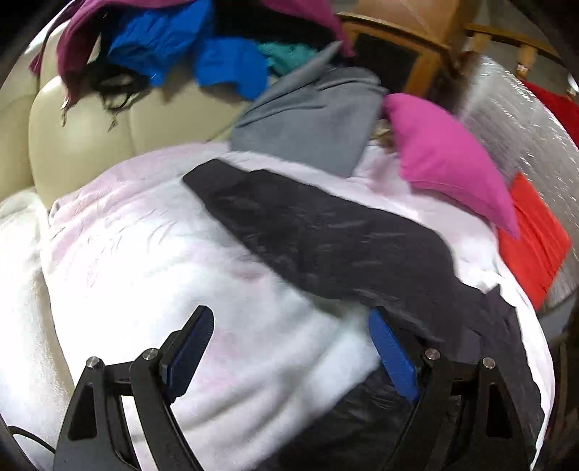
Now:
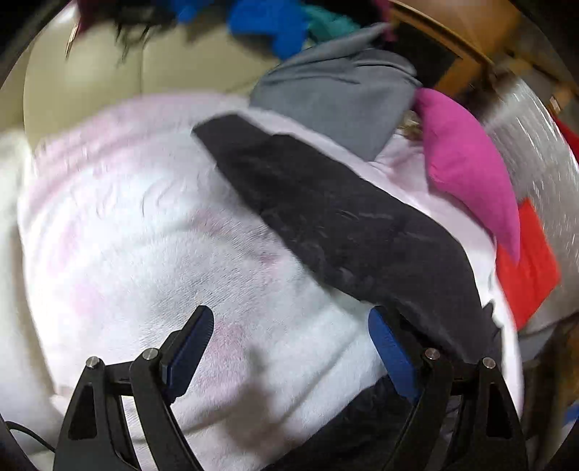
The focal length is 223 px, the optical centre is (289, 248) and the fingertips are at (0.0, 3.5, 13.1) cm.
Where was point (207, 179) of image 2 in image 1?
[198, 218]
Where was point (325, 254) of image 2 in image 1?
[295, 263]
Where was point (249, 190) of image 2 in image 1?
[232, 223]
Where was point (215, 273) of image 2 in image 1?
[208, 293]
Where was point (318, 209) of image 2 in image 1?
[291, 229]
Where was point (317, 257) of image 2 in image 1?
[292, 269]
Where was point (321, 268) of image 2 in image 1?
[296, 277]
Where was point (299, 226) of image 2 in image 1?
[275, 246]
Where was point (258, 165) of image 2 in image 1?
[238, 201]
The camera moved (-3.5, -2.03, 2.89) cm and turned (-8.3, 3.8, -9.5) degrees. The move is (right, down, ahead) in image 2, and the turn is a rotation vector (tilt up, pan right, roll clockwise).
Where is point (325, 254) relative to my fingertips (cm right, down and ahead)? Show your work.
Same point in image 1: (295, 263)
Lens distortion: small
With the camera's turn undone = (295, 263) rotated by (8.3, -3.8, 9.5) degrees = (280, 230)
Shift in x = 280 − 325 = -45 px
Pixels from centre = 280 − 289 = -9 px
Depth = (focal length × move right − pixels from centre × move ahead) / shift = (223 × (-3.5) − (-9) × 2.89) / (-45) = (-780.5 − (-26.01)) / (-45) = -754.49 / (-45) = 16.8 cm
Right of the camera = (x − centre x) × depth / focal length = (325 − 289) × 16.8 / 223 = 2.7 cm
Down from the camera = (y − centre y) × depth / focal length = (254 − 248) × 16.8 / 223 = 0.5 cm
From the fingertips = (right, down, depth) − fingertips = (2.7, 0.5, 16.8) − (0.0, 3.5, 13.1) = (2.7, -3.0, 3.7) cm
Is that point where the fingertips would close? no
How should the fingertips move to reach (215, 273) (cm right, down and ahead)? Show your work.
Same point in image 1: (208, 293)
Lens distortion: small
With the camera's turn undone = (208, 293) rotated by (8.3, -3.8, 9.5) degrees = (188, 246)
Shift in x = 188 − 215 = -27 px
Pixels from centre = 188 − 289 = -101 px
Depth = (focal length × move right − pixels from centre × move ahead) / shift = (223 × (-3.5) − (-101) × 2.89) / (-27) = (-780.5 − (-291.89)) / (-27) = -488.61 / (-27) = 18.1 cm
Right of the camera ≈ -6.3 cm
Down from the camera ≈ 2.1 cm
From the fingertips = (right, down, depth) − fingertips = (-6.3, 2.1, 18.1) − (0.0, 3.5, 13.1) = (-6.3, -1.4, 5.0) cm
Is that point where the fingertips would close? no
